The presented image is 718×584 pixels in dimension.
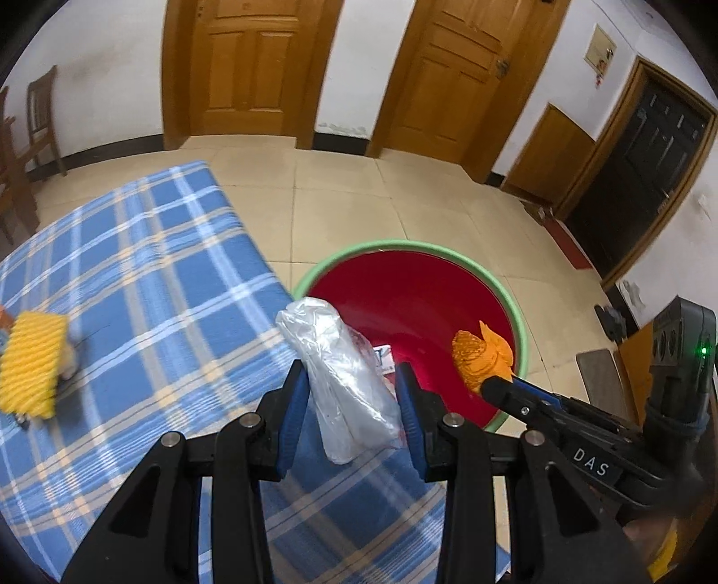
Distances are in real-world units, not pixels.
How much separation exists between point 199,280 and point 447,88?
2034 millimetres

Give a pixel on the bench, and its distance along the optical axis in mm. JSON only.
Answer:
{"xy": [135, 270], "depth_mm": 185}

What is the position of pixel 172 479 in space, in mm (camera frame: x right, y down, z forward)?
(-47, 47, 47)

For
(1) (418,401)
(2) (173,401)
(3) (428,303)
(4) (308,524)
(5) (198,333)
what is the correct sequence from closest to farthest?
(1) (418,401), (4) (308,524), (2) (173,401), (5) (198,333), (3) (428,303)

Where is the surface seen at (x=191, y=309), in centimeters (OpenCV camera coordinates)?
(-12.3, 0.9, 18.1)

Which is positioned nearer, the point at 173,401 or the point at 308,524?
the point at 308,524

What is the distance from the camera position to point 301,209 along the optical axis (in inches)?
45.68

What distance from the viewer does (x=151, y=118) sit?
1.084 meters

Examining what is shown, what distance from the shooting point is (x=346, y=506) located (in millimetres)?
128

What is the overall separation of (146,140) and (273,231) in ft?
4.212

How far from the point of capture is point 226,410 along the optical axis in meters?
0.147

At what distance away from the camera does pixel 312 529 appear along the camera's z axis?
0.377ft

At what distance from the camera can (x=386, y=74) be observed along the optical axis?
46.41 inches

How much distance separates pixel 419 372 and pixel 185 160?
1.642 meters

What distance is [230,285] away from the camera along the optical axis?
201mm

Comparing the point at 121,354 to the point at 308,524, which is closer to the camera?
the point at 308,524

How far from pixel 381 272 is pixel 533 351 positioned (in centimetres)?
98.8

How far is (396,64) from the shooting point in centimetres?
112.9
